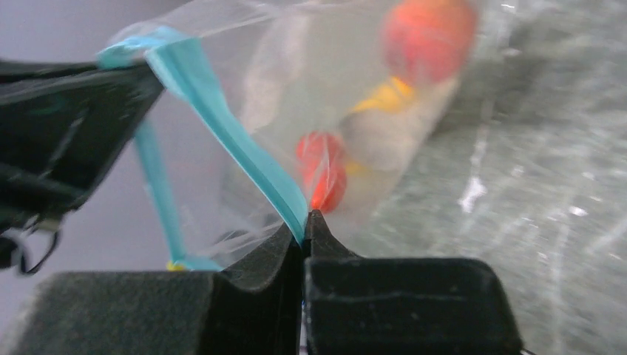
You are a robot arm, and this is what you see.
* **the spot at (551, 330) ↔ the spot at (153, 261) distance (cm):** 64.6
* **the spot at (60, 27) vs the spot at (153, 261) closest:** spot at (60, 27)
* **the spot at (143, 68) z distance from camera (cm):** 16.2
* **the spot at (551, 330) depth (cm):** 27.0
